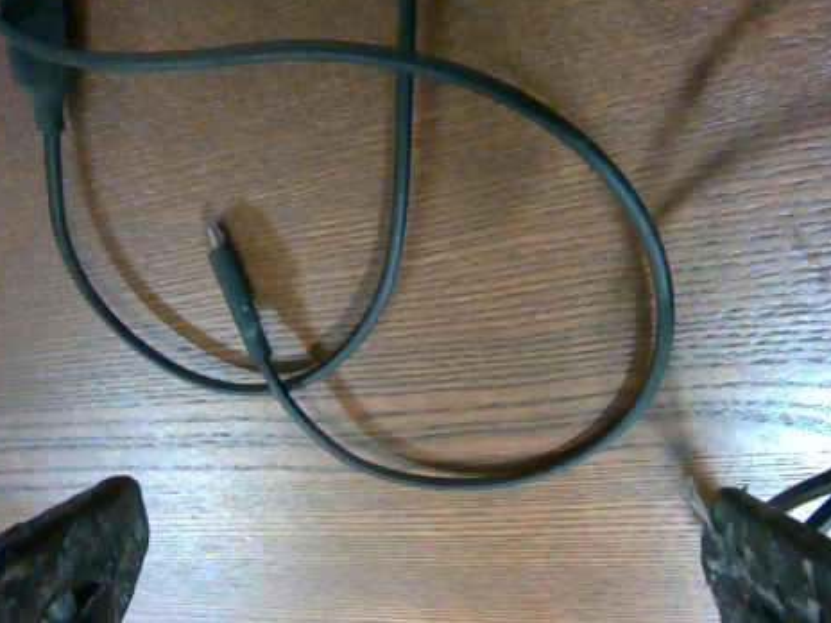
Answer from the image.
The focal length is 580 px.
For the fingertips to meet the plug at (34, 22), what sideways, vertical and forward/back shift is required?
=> 10.5 centimetres left, 7.5 centimetres up, 9.5 centimetres forward
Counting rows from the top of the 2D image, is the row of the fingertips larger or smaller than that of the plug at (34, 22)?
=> larger
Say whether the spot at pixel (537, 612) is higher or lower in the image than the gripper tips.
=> lower
